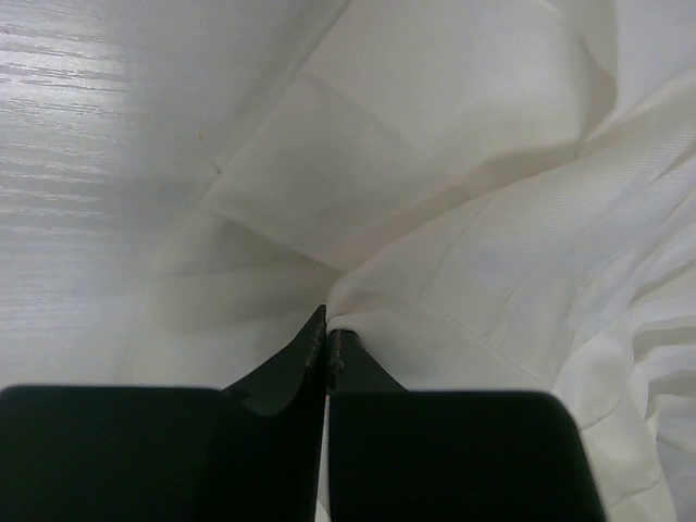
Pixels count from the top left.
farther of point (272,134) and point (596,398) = Point (596,398)
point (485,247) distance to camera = 19.0 cm
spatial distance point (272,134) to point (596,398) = 27.3 cm
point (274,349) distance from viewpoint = 17.6 cm
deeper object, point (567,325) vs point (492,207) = Point (567,325)
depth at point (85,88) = 11.5 cm
